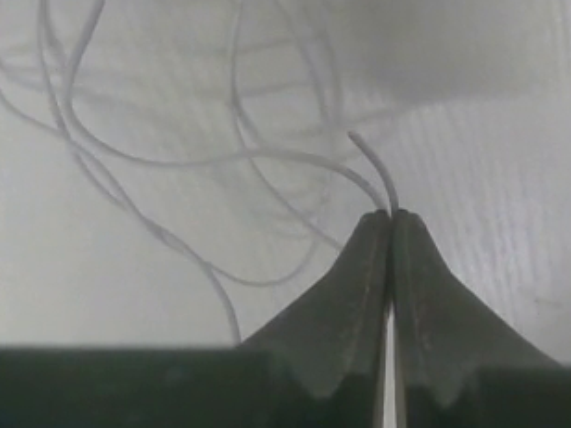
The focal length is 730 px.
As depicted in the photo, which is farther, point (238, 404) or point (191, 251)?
point (191, 251)

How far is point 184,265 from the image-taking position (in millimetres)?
223

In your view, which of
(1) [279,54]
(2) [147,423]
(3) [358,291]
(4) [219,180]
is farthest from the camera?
(4) [219,180]

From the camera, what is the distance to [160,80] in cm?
19.0

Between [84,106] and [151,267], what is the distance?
0.052 meters

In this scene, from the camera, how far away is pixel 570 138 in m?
0.175

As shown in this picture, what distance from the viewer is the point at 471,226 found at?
19.5 centimetres

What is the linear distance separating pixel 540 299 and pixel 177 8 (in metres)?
0.125

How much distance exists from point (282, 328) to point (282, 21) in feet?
0.333

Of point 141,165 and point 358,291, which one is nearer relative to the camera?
point 358,291

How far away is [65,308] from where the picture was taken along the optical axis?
242 mm

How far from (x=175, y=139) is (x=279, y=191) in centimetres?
3.0

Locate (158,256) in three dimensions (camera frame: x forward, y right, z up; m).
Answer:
(0.222, -0.035, -0.011)

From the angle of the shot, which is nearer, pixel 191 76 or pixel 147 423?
pixel 147 423

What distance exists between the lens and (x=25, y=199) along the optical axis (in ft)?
0.726

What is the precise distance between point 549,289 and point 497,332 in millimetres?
124

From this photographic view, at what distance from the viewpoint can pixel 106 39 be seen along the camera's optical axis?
7.39 inches

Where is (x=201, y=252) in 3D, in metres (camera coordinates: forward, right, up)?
(0.219, -0.023, -0.010)

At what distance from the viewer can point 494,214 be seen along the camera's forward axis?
0.627 ft

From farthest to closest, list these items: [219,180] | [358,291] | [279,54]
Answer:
[219,180] → [279,54] → [358,291]

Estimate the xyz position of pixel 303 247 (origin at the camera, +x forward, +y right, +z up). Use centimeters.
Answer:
(21.0, 0.6, -0.8)

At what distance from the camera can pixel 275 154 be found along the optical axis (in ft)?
0.640

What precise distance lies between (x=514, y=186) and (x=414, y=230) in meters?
0.065
